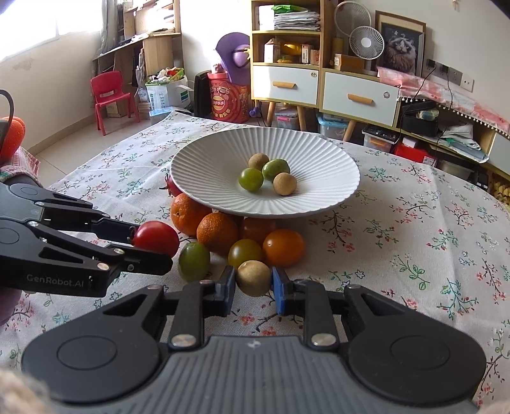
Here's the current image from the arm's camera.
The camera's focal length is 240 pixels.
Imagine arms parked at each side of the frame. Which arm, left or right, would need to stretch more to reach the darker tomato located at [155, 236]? right
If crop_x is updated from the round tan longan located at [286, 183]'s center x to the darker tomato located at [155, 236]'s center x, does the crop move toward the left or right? left
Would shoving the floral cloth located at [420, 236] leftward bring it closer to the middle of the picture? yes
